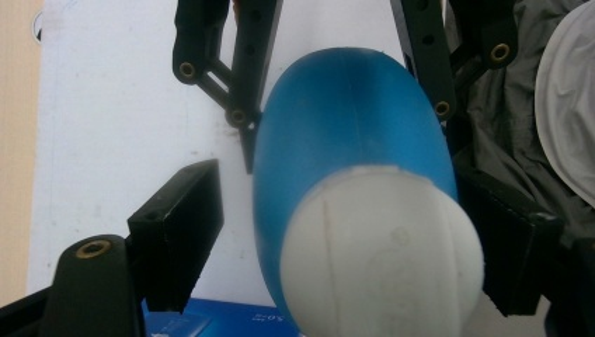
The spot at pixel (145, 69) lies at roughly 380 mm from the camera.
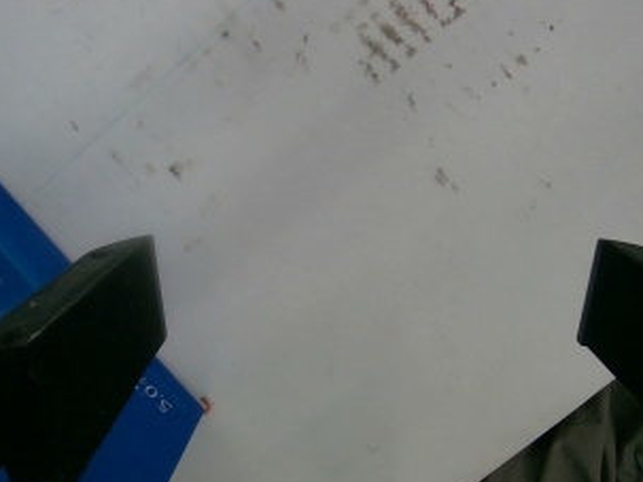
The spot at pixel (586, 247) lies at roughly 261 mm from the camera.
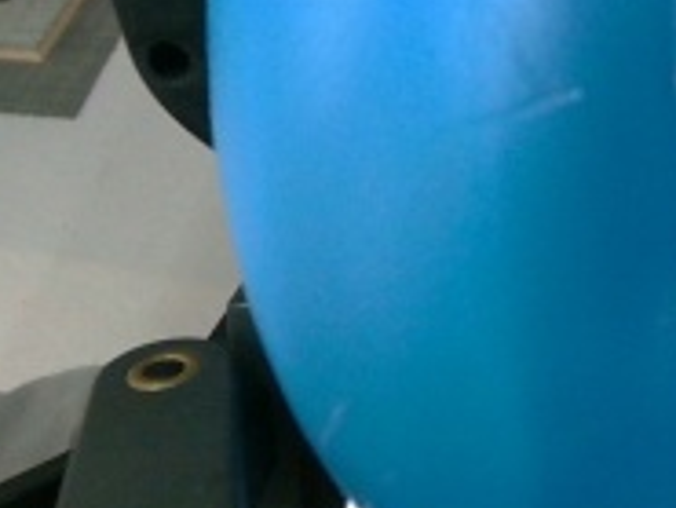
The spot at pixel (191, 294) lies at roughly 1159 mm from the camera.
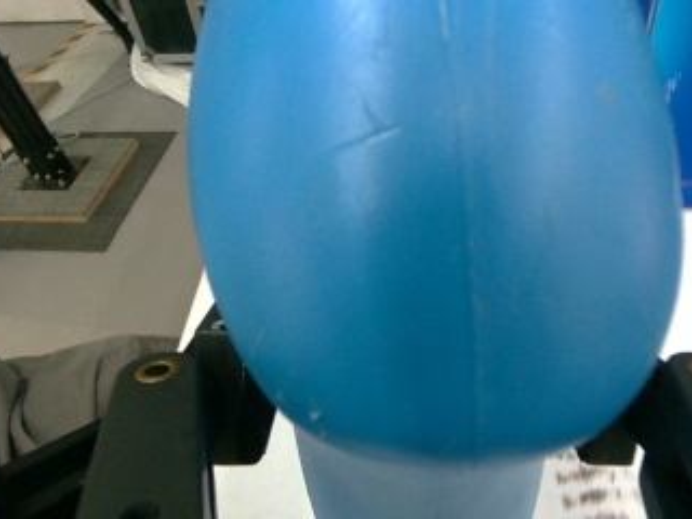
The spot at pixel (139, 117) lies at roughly 1796 mm from the camera.
